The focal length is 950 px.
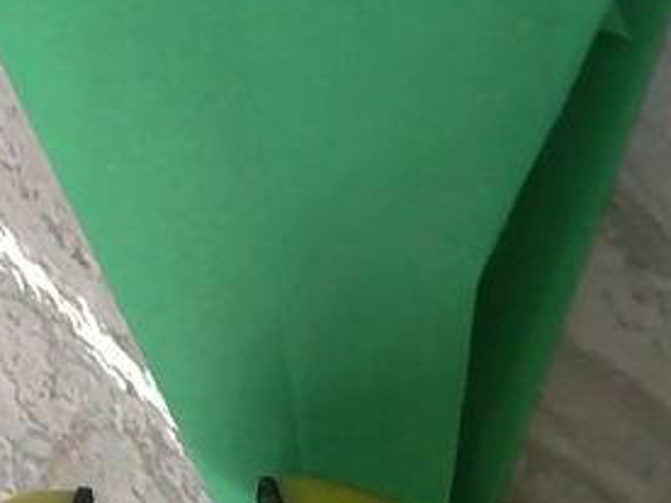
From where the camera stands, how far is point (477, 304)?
0.276ft

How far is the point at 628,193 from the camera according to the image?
0.075m

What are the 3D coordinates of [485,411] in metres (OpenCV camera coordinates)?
(0.012, 0.014, 0.086)

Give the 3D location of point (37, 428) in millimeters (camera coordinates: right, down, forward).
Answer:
(-39, 24, 123)

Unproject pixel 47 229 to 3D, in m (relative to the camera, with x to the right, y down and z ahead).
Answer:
(-0.035, -0.002, 0.111)

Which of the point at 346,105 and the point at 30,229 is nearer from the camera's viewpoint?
the point at 346,105

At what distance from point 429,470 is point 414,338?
13 mm

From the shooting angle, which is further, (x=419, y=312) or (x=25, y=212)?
(x=25, y=212)

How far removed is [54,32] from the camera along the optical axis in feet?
0.322

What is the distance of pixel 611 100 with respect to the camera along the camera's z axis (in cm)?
7.3

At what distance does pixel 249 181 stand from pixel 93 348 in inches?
1.44

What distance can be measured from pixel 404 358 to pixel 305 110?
0.024 metres

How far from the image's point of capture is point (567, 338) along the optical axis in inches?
3.19

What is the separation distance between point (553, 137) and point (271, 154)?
2.5cm

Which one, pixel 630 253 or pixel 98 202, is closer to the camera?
pixel 630 253

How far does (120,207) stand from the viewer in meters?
0.101

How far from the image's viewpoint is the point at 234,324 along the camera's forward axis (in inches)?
3.76

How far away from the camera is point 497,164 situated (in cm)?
7.8

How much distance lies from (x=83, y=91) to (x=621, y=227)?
55 millimetres

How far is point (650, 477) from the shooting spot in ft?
0.266
